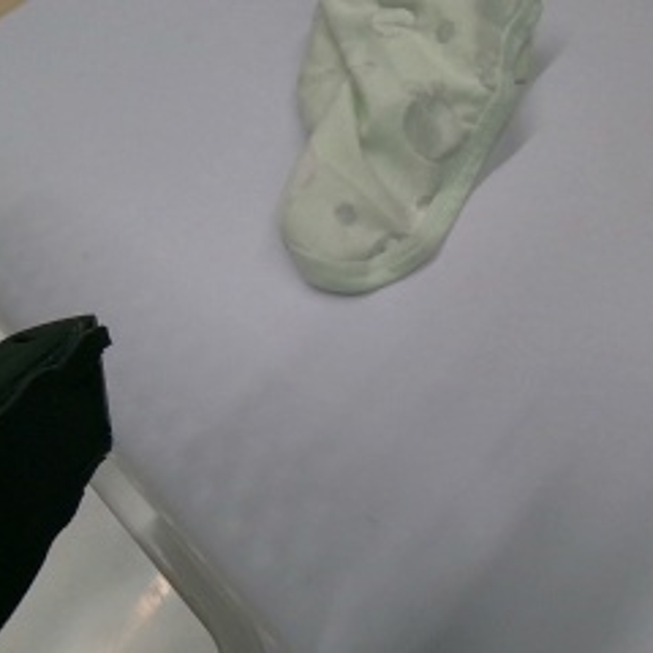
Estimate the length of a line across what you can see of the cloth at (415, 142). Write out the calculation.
True size ≈ 8.4 cm
Opposite edges: (304, 121), (488, 157)
Size in the image = √((488 − 304)² + (157 − 121)²) = 187 px
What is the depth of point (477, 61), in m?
0.238
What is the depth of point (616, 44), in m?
0.267
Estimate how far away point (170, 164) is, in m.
0.279
